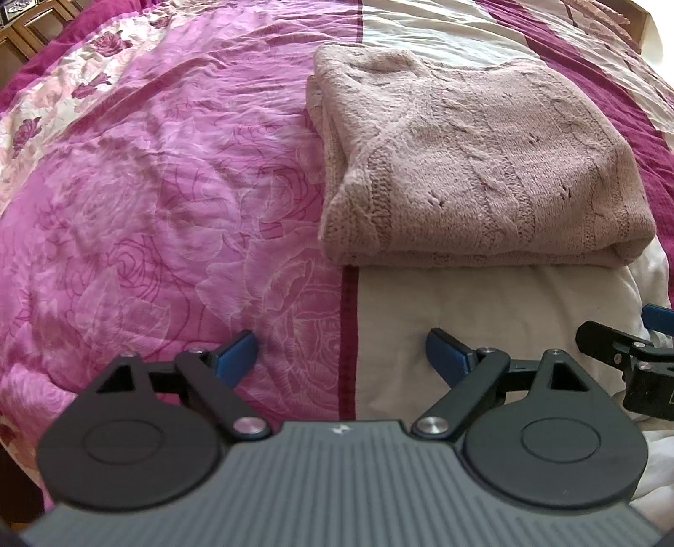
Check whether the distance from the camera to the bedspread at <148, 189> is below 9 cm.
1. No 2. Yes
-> 1
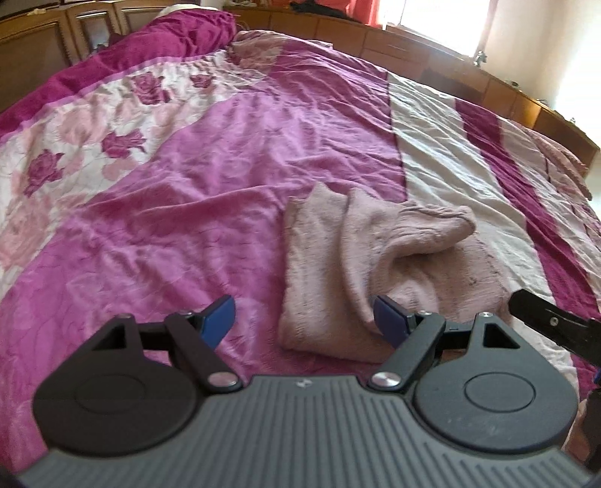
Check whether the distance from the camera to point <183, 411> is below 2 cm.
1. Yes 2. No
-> 2
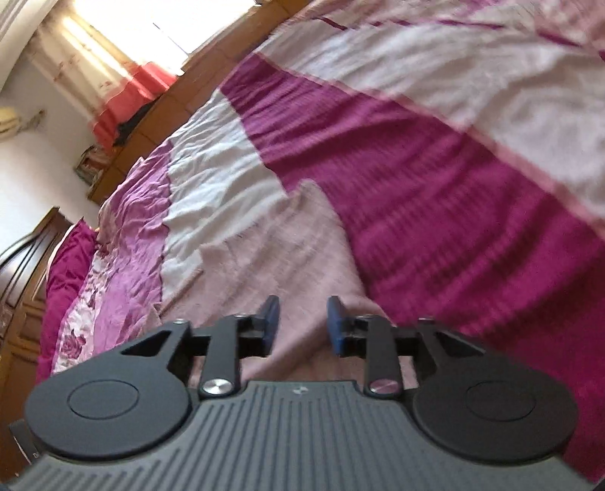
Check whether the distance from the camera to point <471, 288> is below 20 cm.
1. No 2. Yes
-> 2
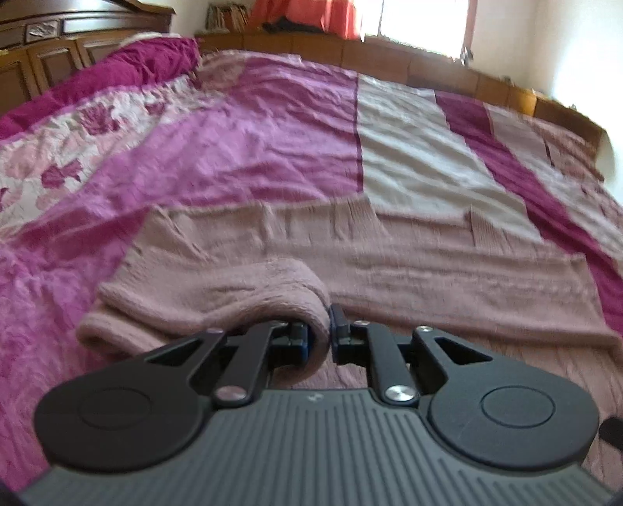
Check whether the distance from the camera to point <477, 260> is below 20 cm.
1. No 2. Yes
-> 1
